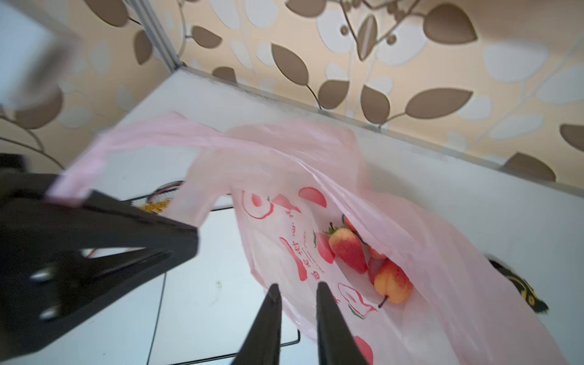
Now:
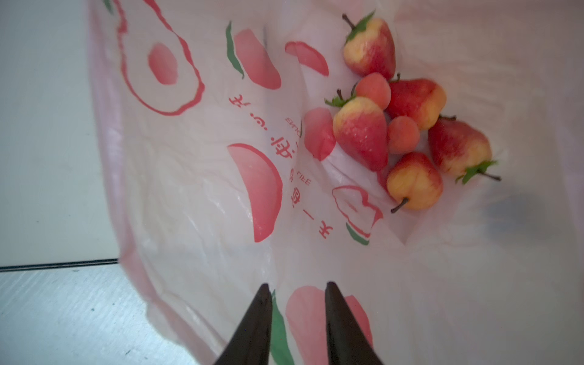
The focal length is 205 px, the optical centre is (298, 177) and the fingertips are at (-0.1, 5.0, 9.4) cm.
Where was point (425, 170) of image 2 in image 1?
[392, 274]
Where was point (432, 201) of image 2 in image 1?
[404, 298]
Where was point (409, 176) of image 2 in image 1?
[382, 280]
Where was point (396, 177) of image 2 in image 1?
[375, 281]
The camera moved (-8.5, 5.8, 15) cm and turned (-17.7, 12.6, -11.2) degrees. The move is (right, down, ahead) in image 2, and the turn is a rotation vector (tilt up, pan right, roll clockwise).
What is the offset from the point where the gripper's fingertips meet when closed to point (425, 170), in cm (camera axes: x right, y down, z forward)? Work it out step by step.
Match in image 1: (392, 274)
Lens distortion: small
Corrected for the turn = (392, 274) rotated by (17.7, -12.6, 11.2) degrees = (324, 211)
Shift in x = 324 - 425 = -101 px
Pixels from centre = 324 - 298 = 26 px
Depth = (focal length * move right - pixels from centre * move ahead) / shift = (205 * (-8.5) - 26 * 15) / (-101) = (-1742.5 - 390) / (-101) = -2132.5 / (-101) = 21.1 cm
Right of the camera = (x - centre x) * depth / focal length = (425 - 298) * 21.1 / 205 = 13.1 cm
Down from the camera = (y - centre y) * depth / focal length = (170 - 177) * 21.1 / 205 = -0.7 cm
From the fingertips = (right, down, depth) - fingertips = (13.1, -0.7, 21.1) - (-0.1, 5.0, 9.4) = (13.2, -5.7, 11.7) cm
Between the fingers? no
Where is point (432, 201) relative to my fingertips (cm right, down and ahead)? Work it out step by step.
Match in image 1: (404, 298)
Lens distortion: small
Corrected for the turn = (404, 298) rotated by (17.7, -12.6, 11.2) degrees = (328, 229)
Shift in x = 328 - 432 = -104 px
Pixels from centre = 328 - 298 = 30 px
Depth = (focal length * move right - pixels from centre * move ahead) / shift = (205 * (-8.5) - 30 * 15) / (-104) = (-1742.5 - 450) / (-104) = -2192.5 / (-104) = 21.1 cm
Right of the camera = (x - centre x) * depth / focal length = (432 - 298) * 21.1 / 205 = 13.8 cm
Down from the camera = (y - centre y) * depth / focal length = (201 - 177) * 21.1 / 205 = 2.5 cm
From the fingertips = (right, down, depth) - fingertips = (13.8, 2.5, 21.1) - (-0.1, 5.0, 9.4) = (13.9, -2.5, 11.7) cm
Between the fingers? no
